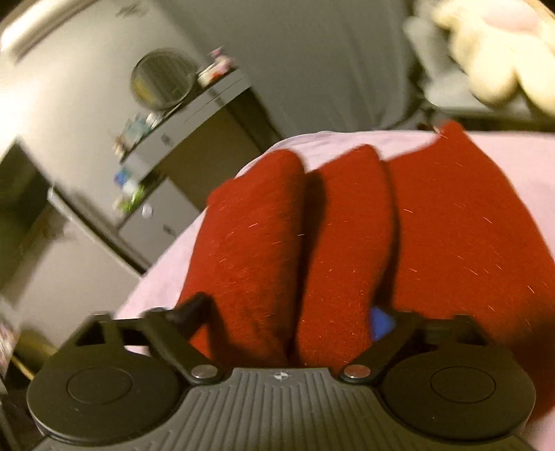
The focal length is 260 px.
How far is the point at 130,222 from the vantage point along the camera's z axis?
1.19 metres

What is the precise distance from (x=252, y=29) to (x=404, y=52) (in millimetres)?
791

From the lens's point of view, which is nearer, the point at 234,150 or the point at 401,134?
the point at 401,134

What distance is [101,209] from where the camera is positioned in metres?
1.37

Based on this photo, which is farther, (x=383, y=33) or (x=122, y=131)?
(x=122, y=131)

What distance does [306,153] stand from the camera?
17.93 inches

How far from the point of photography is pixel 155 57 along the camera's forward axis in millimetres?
1307

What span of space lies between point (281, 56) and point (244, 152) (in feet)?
3.01

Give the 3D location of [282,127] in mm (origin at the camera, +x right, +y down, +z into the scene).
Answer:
(10, -692, 1573)

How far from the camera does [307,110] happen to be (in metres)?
1.30

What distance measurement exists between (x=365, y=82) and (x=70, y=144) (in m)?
1.72

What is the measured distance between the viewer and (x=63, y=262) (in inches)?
52.48

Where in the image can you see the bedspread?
(520, 153)

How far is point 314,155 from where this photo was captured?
435 millimetres

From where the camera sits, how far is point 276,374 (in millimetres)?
57

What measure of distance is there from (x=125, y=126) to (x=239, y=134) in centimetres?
86.7

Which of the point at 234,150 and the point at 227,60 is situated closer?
the point at 227,60

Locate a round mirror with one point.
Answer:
(161, 80)

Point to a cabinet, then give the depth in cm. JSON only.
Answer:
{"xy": [181, 127], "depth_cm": 125.2}

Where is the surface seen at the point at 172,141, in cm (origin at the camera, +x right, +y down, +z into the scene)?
(-58.7, -50.5, 124.3)
